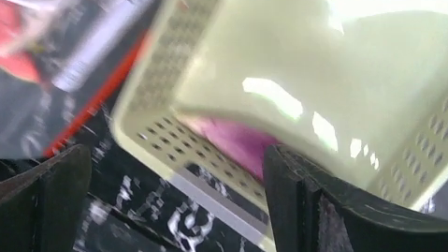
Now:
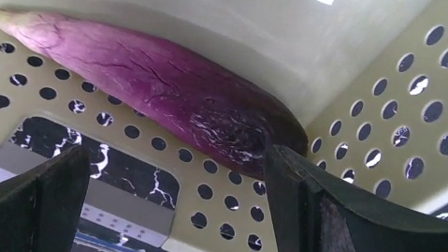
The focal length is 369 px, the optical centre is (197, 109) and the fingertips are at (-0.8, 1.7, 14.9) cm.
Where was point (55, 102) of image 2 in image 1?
[204, 159]
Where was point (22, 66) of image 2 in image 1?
[188, 140]
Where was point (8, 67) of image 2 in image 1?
[182, 139]
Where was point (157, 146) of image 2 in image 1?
[256, 193]
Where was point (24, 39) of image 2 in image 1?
[193, 126]
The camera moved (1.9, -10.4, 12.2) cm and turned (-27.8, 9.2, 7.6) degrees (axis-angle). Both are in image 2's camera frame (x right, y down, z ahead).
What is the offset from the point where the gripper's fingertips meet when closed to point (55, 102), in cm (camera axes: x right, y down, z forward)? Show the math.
In image 1: (204, 159)
Lens distortion: small
With the camera's turn undone = (204, 159) rotated by (27.8, -9.2, -7.6) degrees = (136, -23)
Disparity in y = -23 - 102 = -125 px
Pixels from centre = -23 - 109 = -132 px
Depth = (focal length * move down - pixels from centre * move ahead) / disparity = (369 * (-10.4) - (-132) * 12.2) / (-125) = (-3837.6 - (-1610.4)) / (-125) = -2227.2 / (-125) = 17.8 cm
Right of the camera = (x - centre x) * depth / focal length = (55 - 197) * 17.8 / 369 = -6.8 cm
Down from the camera = (y - centre y) * depth / focal length = (102 - 109) * 17.8 / 369 = -0.3 cm
Offset = (right, down, depth) - fingertips = (-6.8, -0.3, 17.8) - (-0.8, 1.7, 14.9) = (-6.0, -2.0, 2.9) cm
If I closed now, would that point be between the fingertips? no
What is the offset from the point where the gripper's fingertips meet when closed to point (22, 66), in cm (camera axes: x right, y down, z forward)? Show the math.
In image 1: (188, 140)
Lens distortion: small
With the camera's turn undone = (188, 140) rotated by (27.8, -9.2, -7.6) degrees = (115, -43)
Disparity in y = -43 - 66 = -109 px
Pixels from centre = -43 - 109 = -152 px
Depth = (focal length * move down - pixels from centre * move ahead) / disparity = (369 * (-10.4) - (-152) * 12.2) / (-109) = (-3837.6 - (-1854.4)) / (-109) = -1983.2 / (-109) = 18.2 cm
Right of the camera = (x - centre x) * depth / focal length = (22 - 197) * 18.2 / 369 = -8.6 cm
Down from the camera = (y - centre y) * depth / focal length = (66 - 109) * 18.2 / 369 = -2.1 cm
Offset = (right, down, depth) - fingertips = (-8.6, -2.1, 18.2) - (-0.8, 1.7, 14.9) = (-7.8, -3.8, 3.3) cm
If I closed now, would that point be between the fingertips? no
